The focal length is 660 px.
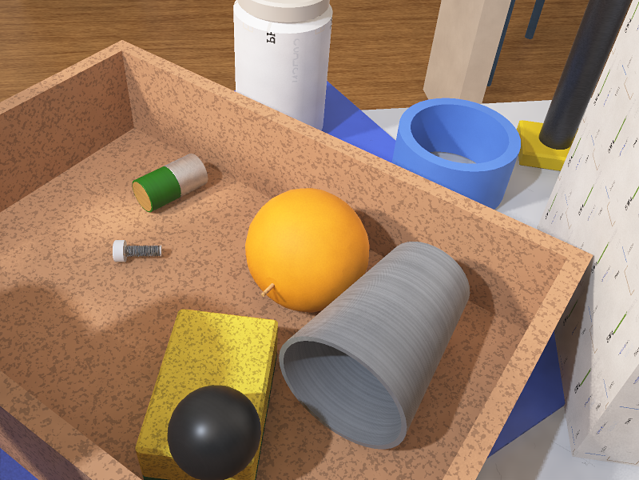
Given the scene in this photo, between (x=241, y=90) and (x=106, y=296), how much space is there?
0.199 m

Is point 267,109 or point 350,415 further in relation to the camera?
point 267,109

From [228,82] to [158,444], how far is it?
1736 millimetres

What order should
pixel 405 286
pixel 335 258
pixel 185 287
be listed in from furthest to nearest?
pixel 185 287, pixel 335 258, pixel 405 286

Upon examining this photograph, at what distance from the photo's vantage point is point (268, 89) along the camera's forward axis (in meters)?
0.508

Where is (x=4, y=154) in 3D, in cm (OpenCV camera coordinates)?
(-21.9, -5.9, 45.7)

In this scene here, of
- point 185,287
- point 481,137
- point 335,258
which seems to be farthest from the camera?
point 481,137

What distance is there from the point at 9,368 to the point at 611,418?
33.8cm

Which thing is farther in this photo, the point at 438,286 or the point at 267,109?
the point at 267,109

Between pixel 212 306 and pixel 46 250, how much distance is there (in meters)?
0.127

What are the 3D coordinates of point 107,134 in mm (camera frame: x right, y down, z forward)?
(-172, -85, 534)

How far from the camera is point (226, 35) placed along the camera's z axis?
7.042ft

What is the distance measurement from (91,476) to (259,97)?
1.065 ft

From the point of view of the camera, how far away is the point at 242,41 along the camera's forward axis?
1.618 feet

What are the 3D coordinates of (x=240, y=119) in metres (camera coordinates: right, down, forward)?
(-0.057, -0.087, 0.474)

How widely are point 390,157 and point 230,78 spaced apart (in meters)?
1.509

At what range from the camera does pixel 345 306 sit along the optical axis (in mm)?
346

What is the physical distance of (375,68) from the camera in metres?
2.066

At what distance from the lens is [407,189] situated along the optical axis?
42.0 cm

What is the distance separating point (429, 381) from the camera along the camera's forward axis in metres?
0.348

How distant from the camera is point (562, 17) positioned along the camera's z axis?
7.888 feet

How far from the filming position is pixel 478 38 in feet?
5.281

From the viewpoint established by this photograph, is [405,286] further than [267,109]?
No
